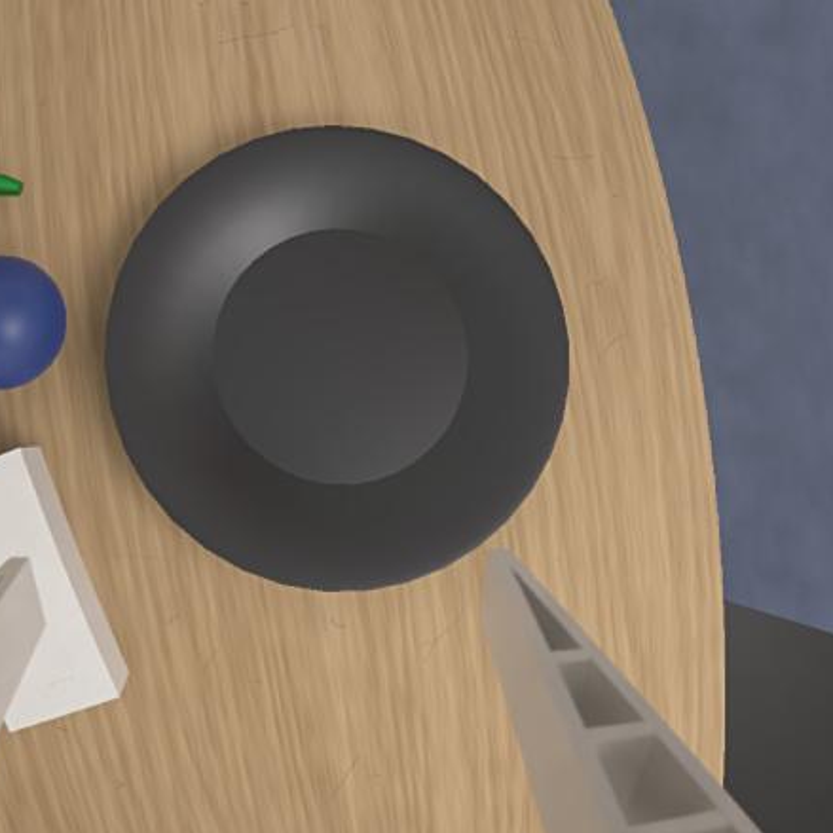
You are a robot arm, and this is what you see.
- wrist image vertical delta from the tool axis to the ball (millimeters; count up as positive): 20
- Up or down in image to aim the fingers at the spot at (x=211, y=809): down
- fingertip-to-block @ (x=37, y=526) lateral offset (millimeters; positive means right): -76
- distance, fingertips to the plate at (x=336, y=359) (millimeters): 147
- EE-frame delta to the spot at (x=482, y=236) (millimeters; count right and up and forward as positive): (68, 36, 160)
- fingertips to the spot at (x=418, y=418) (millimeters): 151
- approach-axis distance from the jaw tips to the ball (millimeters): 103
